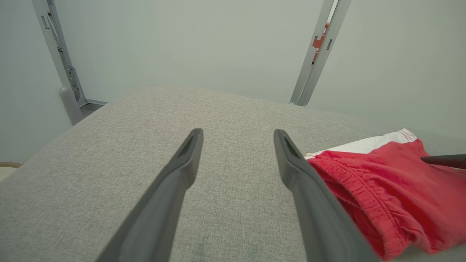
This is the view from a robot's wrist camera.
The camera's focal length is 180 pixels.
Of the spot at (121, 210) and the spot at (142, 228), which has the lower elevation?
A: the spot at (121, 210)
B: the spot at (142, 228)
A
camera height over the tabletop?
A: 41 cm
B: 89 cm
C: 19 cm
C
